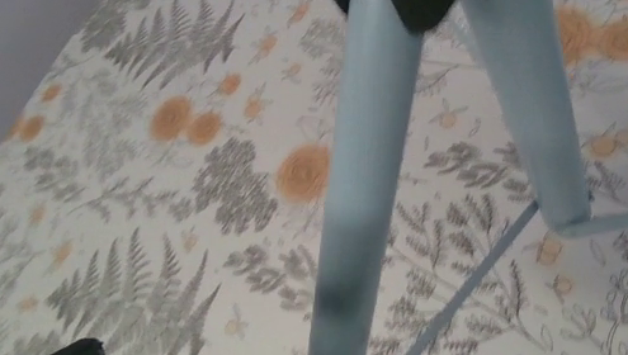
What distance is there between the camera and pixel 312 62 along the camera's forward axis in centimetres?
39.6

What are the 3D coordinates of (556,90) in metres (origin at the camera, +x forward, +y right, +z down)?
(0.139, 0.065, -0.023)

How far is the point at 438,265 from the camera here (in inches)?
11.21

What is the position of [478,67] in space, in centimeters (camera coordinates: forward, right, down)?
(32.4, 10.1, -6.7)

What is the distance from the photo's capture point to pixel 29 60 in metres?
0.606

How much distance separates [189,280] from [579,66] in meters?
0.273

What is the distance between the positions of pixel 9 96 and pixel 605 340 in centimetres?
59.8

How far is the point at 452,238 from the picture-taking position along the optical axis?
28.7 centimetres

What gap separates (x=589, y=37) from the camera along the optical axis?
0.973ft

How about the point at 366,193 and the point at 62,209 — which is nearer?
the point at 366,193

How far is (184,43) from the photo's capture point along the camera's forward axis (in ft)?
1.580

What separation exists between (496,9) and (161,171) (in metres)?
0.347

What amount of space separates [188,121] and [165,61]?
80 millimetres

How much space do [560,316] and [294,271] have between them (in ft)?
0.496

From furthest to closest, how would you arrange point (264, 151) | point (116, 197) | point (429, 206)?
point (116, 197)
point (264, 151)
point (429, 206)

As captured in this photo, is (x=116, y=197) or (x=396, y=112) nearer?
(x=396, y=112)

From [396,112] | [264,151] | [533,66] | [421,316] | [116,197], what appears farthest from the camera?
[116,197]

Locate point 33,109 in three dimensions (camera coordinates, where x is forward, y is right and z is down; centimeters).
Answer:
(55.1, -26.6, -6.5)

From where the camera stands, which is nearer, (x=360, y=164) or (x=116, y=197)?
(x=360, y=164)

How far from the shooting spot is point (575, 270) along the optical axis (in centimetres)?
24.9

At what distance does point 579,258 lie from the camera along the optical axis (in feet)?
0.821

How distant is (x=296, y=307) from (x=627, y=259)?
17.8cm

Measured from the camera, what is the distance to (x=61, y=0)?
0.617 m
